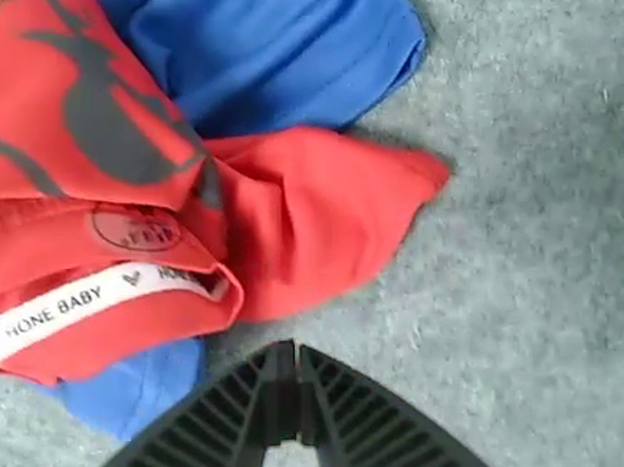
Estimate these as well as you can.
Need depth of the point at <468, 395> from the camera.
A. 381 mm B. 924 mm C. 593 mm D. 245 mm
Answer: D.
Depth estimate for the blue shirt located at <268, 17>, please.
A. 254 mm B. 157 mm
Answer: A.
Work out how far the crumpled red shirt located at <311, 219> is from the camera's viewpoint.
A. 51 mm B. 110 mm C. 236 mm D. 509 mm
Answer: C.
